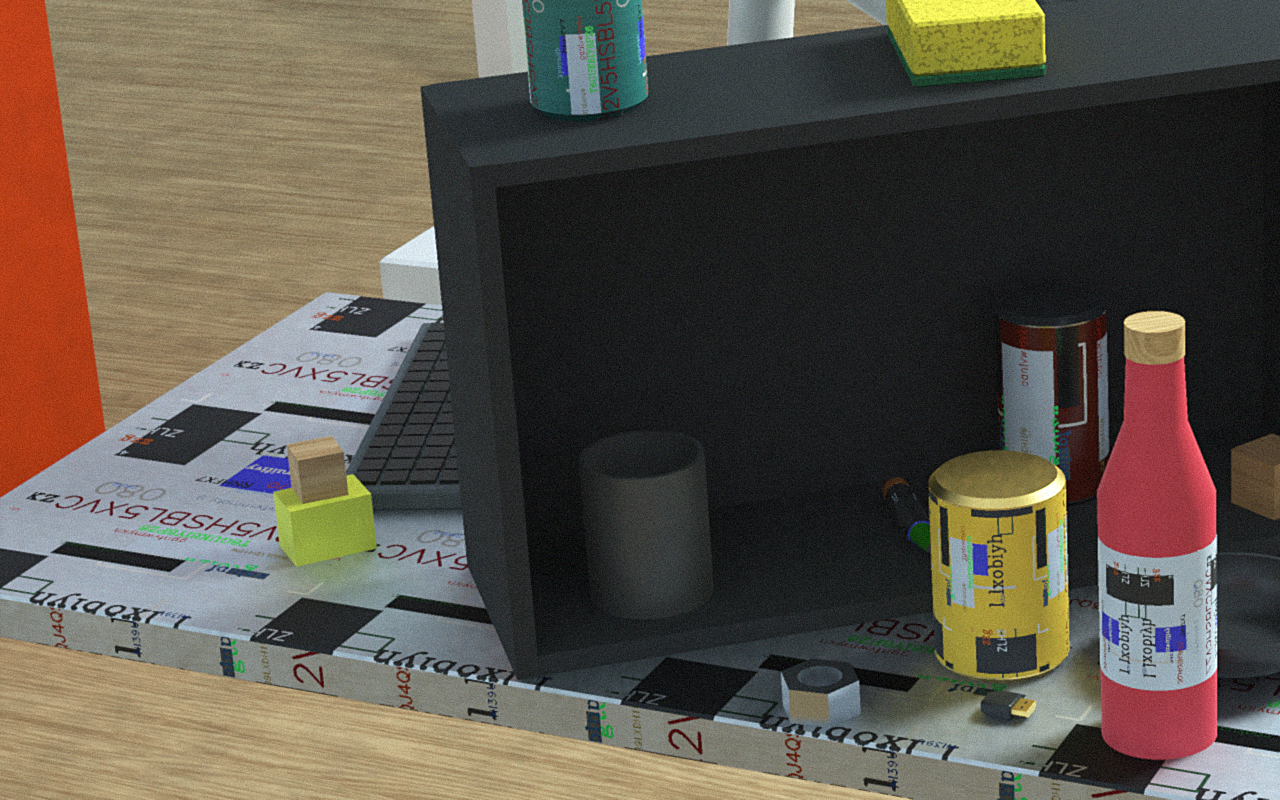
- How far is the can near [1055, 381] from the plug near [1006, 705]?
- 0.26m
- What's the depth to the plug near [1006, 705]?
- 1.74m
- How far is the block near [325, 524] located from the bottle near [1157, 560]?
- 0.57m
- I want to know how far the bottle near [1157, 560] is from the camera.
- 1.65m
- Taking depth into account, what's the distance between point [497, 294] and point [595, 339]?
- 0.21m
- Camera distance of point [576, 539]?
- 1.97m
